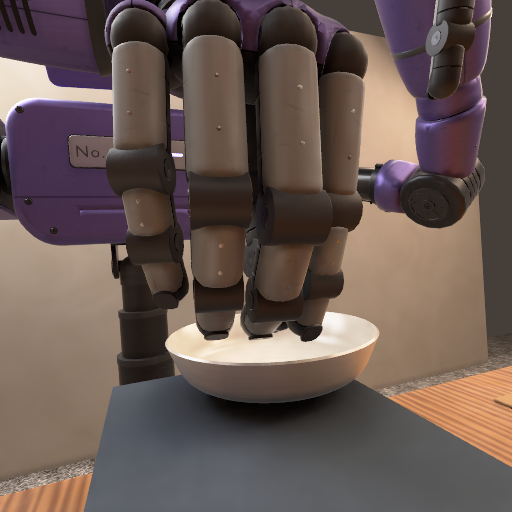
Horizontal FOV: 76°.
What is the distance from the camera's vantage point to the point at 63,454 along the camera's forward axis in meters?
1.603

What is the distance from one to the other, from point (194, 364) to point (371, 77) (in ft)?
8.353

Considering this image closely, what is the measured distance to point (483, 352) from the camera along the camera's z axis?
8.426ft

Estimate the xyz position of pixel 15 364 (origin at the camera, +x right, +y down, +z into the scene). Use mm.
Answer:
(-1143, 516, 1543)

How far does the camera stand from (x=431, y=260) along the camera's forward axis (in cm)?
240.4

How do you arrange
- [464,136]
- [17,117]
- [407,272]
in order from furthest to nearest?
[407,272] > [17,117] > [464,136]

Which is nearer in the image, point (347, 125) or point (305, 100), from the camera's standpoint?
point (305, 100)

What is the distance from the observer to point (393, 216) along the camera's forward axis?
2.294 m

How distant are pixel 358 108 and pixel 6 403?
198.8 centimetres

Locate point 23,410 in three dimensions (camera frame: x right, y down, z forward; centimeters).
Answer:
(-111.1, 73.8, 155.1)

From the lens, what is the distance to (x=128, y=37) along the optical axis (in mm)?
146

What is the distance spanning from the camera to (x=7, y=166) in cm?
69.6

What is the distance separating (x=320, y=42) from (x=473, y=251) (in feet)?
9.570

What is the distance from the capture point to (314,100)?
0.488 feet

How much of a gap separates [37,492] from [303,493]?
15.32 inches

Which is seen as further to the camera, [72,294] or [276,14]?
[72,294]

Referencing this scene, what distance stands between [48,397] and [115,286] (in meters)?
0.611

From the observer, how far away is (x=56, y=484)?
396 mm

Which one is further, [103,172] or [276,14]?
[103,172]

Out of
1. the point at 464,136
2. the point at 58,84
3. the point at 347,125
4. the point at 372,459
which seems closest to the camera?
the point at 347,125

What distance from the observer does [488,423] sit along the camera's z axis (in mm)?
468

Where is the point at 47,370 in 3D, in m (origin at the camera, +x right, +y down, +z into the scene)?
(-1.019, 0.560, 1.585)

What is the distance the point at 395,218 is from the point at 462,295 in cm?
85.5
